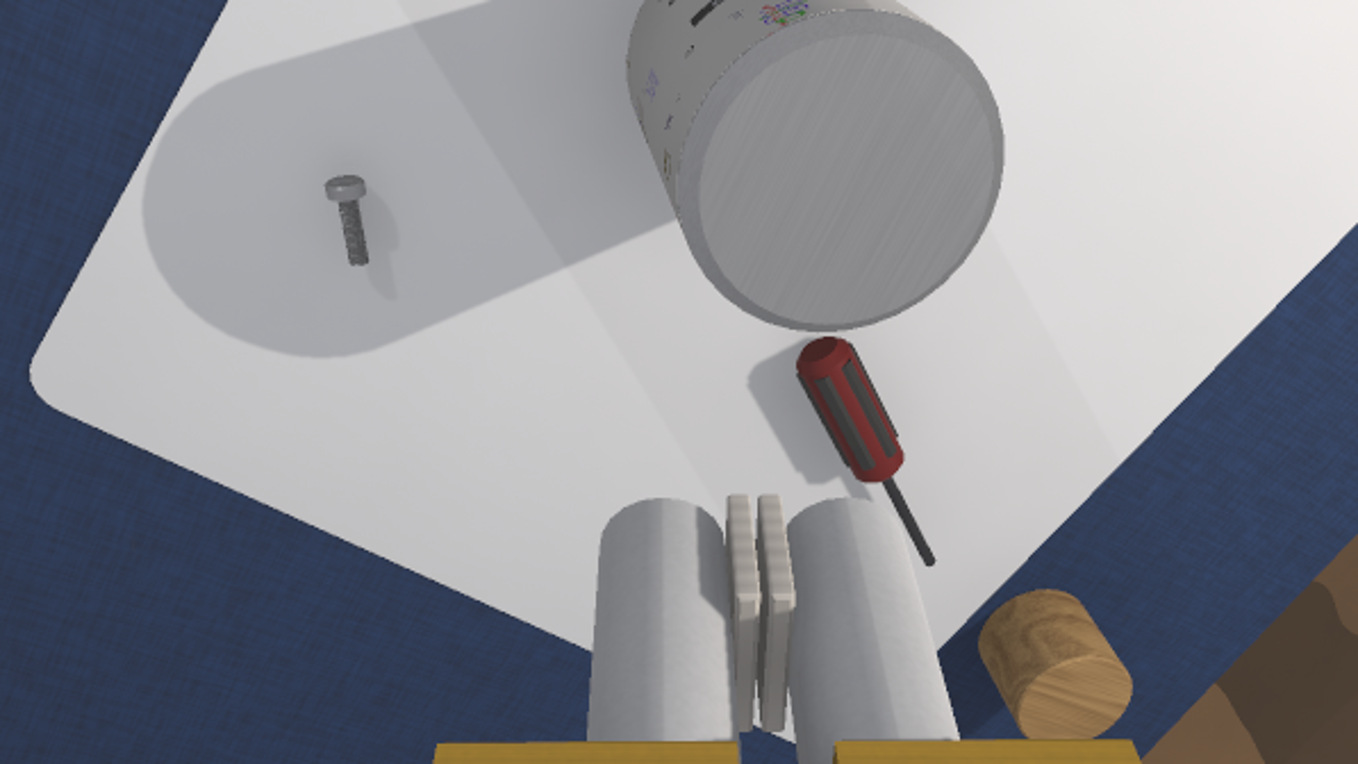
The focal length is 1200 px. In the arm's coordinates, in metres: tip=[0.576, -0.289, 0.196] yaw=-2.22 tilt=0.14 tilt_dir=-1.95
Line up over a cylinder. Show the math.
Cylinder: pixel (1054, 667)
Going straight down, the gripper lands at: (578, 33)
Offset right in the picture ≈ 0.164 m
Offset up in the picture ≈ -0.227 m
Picture right, in the arm's axes = (cos(yaw), sin(yaw)) = (cos(-2.22), sin(-2.22)) = (-0.605, -0.797)
Picture up, in the arm's axes = (-sin(yaw), cos(yaw)) = (0.797, -0.605)
Move = offset right × picture right + offset up × picture up = 0.164 × (-0.605, -0.797) + (-0.227) × (0.797, -0.605) = (-0.280, 0.007) m
Target = tip + move = (0.576, -0.289) + (-0.280, 0.007) = (0.296, -0.282) m
Length of the move = √((-0.280)² + 0.007²) = 0.280 m
Already lined up (within 0.02 m)? 0.280 ≥ 0.02, so no
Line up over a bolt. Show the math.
Bolt: pixel (351, 214)
Going straight down, the gripper lands at: (578, 33)
Offset right in the picture ≈ -0.070 m
Offset up in the picture ≈ -0.049 m
Picture right, in the arm's axes = (cos(yaw), sin(yaw)) = (cos(-2.22), sin(-2.22)) = (-0.605, -0.797)
Picture up, in the arm's axes = (-sin(yaw), cos(yaw)) = (0.797, -0.605)
Move = offset right × picture right + offset up × picture up = -0.070 × (-0.605, -0.797) + (-0.049) × (0.797, -0.605) = (0.003, 0.085) m
Target = tip + move = (0.576, -0.289) + (0.003, 0.085) = (0.579, -0.204) m
Length of the move = √(0.003² + 0.085²) = 0.085 m
Already lined up (within 0.02 m)? 0.085 ≥ 0.02, so no
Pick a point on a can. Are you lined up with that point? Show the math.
Can: pixel (817, 151)
Going straight down, the gripper lands at: (578, 33)
Offset right in the picture ≈ 0.043 m
Offset up in the picture ≈ -0.002 m
Picture right, in the arm's axes = (cos(yaw), sin(yaw)) = (cos(-2.22), sin(-2.22)) = (-0.605, -0.797)
Picture up, in the arm's axes = (-sin(yaw), cos(yaw)) = (0.797, -0.605)
Move = offset right × picture right + offset up × picture up = 0.043 × (-0.605, -0.797) + (-0.002) × (0.797, -0.605) = (-0.028, -0.033) m
Target = tip + move = (0.576, -0.289) + (-0.028, -0.033) = (0.548, -0.322) m
Length of the move = √((-0.028)² + (-0.033)²) = 0.043 m
Lined up (within 0.02 m)? 0.043 ≥ 0.02, so no
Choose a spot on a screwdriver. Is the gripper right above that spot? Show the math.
Screwdriver: pixel (856, 421)
Going straight down, the gripper lands at: (578, 33)
Offset right in the picture ≈ 0.086 m
Offset up in the picture ≈ -0.125 m
Picture right, in the arm's axes = (cos(yaw), sin(yaw)) = (cos(-2.22), sin(-2.22)) = (-0.605, -0.797)
Picture up, in the arm's axes = (-sin(yaw), cos(yaw)) = (0.797, -0.605)
Move = offset right × picture right + offset up × picture up = 0.086 × (-0.605, -0.797) + (-0.125) × (0.797, -0.605) = (-0.152, 0.007) m
Target = tip + move = (0.576, -0.289) + (-0.152, 0.007) = (0.424, -0.282) m
Length of the move = √((-0.152)² + 0.007²) = 0.152 m
Lined up (within 0.02 m)? 0.152 ≥ 0.02, so no
